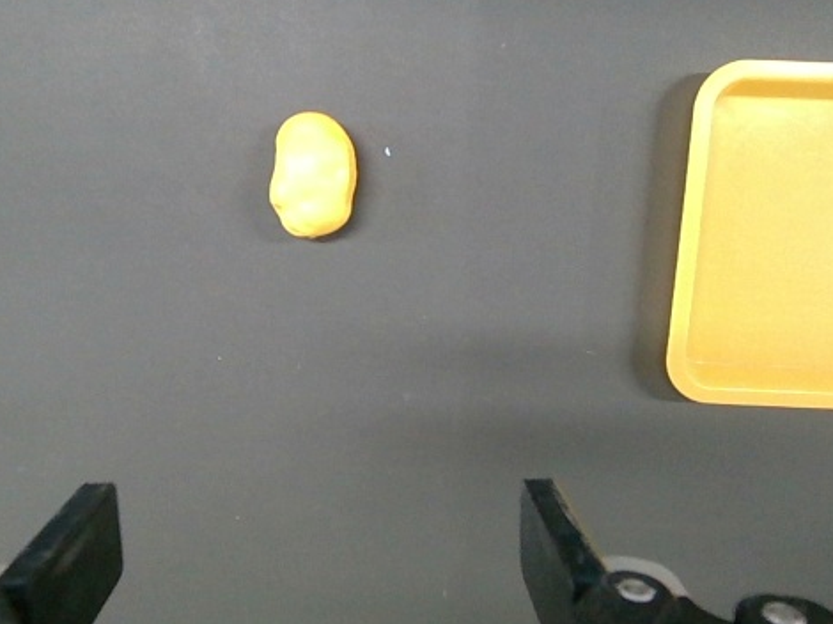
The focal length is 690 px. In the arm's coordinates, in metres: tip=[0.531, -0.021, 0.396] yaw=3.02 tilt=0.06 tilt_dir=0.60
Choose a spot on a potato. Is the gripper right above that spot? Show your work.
Potato: pixel (314, 165)
Spot straight below the gripper: (374, 280)
Gap right in the image: about -0.042 m
Gap up in the image: about 0.094 m
Image right, in the arm's axes = (cos(yaw), sin(yaw)) = (cos(3.02), sin(3.02)) = (-0.993, 0.121)
Image up, in the arm's axes = (-sin(yaw), cos(yaw)) = (-0.121, -0.993)
Move = gap right * image right + gap up * image up = -0.042 * (-0.993, 0.121) + 0.094 * (-0.121, -0.993) = (0.030, -0.098) m
Target = tip + move = (0.531, -0.021) + (0.030, -0.098) = (0.561, -0.119) m
Length of the move = sqrt(0.030^2 + (-0.098)^2) = 0.102 m
Lined up (within 0.02 m)? 0.102 >= 0.02, so no
